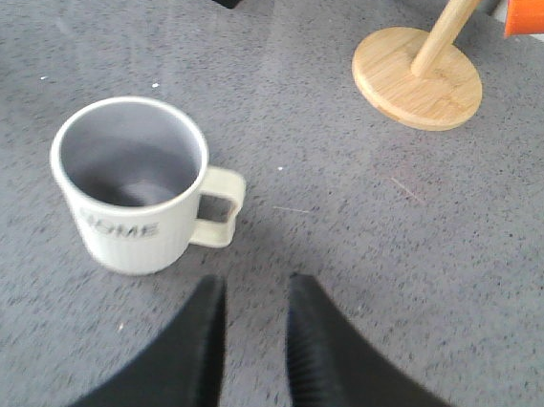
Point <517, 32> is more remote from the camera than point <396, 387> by thirty-two centimetres.
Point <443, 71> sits forty-nine centimetres from the camera.
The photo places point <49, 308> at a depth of thirty-one centimetres.
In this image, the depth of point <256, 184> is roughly thirty-nine centimetres.
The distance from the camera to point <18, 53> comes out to forty centimetres.
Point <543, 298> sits thirty-nine centimetres from the camera.
